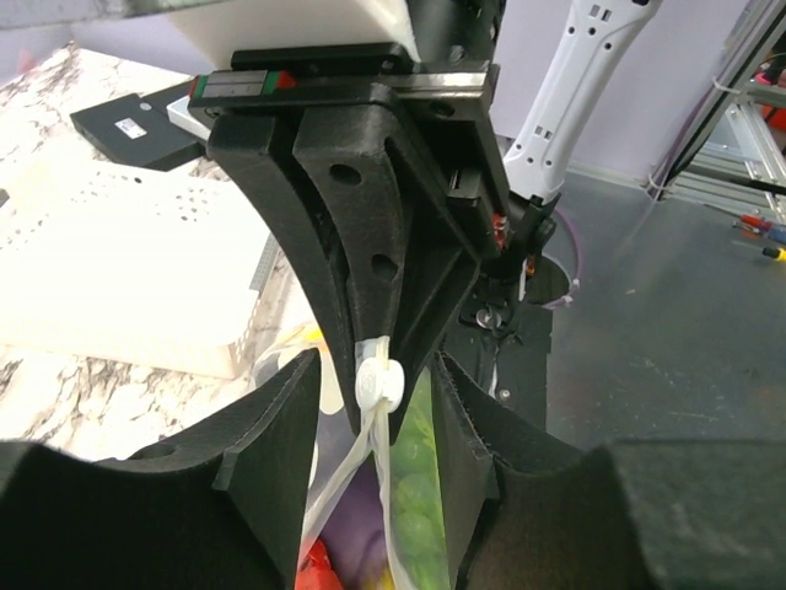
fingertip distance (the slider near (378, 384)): 1.1 cm
